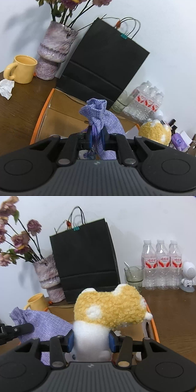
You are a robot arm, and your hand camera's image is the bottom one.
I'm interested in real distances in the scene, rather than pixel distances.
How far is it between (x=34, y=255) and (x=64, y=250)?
0.494 ft

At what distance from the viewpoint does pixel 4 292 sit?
0.84 metres

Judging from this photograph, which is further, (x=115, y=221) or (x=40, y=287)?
(x=40, y=287)

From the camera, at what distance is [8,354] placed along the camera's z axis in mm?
46

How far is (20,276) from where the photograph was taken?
2.271ft

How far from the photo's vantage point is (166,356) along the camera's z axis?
0.176 feet

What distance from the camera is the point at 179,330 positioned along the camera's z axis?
9.79 inches

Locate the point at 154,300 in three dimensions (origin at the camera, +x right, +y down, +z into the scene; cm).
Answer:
(22.8, 2.2, 40.8)

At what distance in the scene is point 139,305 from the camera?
12.2 centimetres

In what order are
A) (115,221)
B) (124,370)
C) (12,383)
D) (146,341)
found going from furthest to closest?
(115,221) > (146,341) > (124,370) > (12,383)

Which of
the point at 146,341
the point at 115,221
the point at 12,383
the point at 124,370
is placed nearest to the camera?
the point at 12,383

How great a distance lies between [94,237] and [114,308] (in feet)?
1.12

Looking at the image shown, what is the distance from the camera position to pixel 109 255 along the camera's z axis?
389 mm

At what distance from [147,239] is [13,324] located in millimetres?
1572

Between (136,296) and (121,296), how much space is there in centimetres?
1.8

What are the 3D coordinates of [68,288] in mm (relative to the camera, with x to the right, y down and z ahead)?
(-136, -27, 500)

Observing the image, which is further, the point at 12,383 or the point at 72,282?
the point at 72,282

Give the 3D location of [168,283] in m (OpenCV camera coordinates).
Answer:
(0.331, -0.055, 0.449)

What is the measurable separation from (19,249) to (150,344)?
50.5cm

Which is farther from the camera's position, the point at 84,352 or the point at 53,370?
the point at 84,352

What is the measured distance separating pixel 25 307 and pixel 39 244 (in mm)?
366

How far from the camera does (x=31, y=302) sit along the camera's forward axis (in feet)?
1.52

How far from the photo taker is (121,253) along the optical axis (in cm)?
49.0
